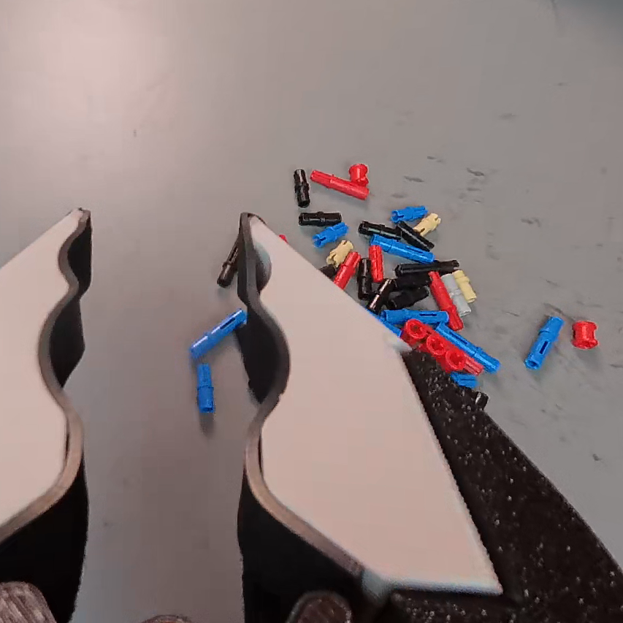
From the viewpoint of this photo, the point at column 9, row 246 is 18.8 centimeters away.
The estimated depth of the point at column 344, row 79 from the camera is 28.4 centimeters.
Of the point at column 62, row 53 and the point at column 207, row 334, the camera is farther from the point at column 62, row 53.
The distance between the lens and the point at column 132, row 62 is 24.6 centimeters.
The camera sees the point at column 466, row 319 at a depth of 24.0 centimeters.
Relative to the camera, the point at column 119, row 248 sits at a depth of 20.3 centimeters.
